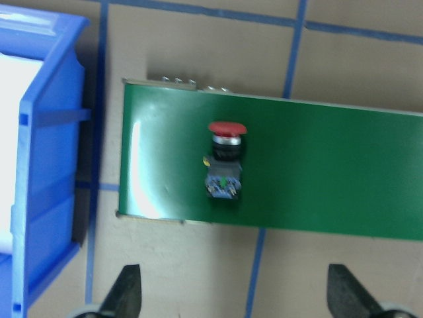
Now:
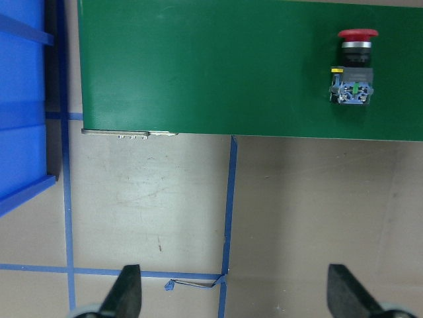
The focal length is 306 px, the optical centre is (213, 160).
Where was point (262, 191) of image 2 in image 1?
[286, 268]
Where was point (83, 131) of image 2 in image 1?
[117, 215]
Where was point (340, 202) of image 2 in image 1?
[362, 282]
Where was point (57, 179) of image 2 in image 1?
[81, 246]
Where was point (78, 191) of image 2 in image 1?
[101, 258]
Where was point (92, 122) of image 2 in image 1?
[128, 209]
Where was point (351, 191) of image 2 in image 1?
[374, 273]
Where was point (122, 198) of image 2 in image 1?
[145, 267]
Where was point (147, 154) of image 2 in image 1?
[174, 226]
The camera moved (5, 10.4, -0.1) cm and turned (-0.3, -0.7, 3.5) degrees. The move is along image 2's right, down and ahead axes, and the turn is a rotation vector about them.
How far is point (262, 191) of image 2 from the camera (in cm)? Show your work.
Match in image 1: (286, 268)
Lens distortion: small
Corrected for the turn = (286, 268) rotated by (0.3, 0.7, -3.5) degrees = (296, 262)
Disparity in y = 262 − 191 = 71 px
Pixels from centre = 262 − 160 = 102 px
Depth = (focal length × move down − pixels from centre × move ahead) ÷ disparity = (306 × 10.4 − 102 × (-0.1)) ÷ 71 = (3182.4 − (-10.2)) ÷ 71 = 3192.6 ÷ 71 = 45.0 cm
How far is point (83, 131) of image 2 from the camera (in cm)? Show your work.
Match in image 1: (117, 215)
Lens distortion: small
Corrected for the turn = (117, 215) rotated by (0.3, 0.7, -3.5) degrees = (125, 219)
Disparity in y = 219 − 131 = 88 px
Pixels from centre = 219 − 160 = 59 px
Depth = (focal length × move down − pixels from centre × move ahead) ÷ disparity = (306 × 10.4 − 59 × (-0.1)) ÷ 88 = (3182.4 − (-5.9)) ÷ 88 = 3188.3 ÷ 88 = 36.2 cm
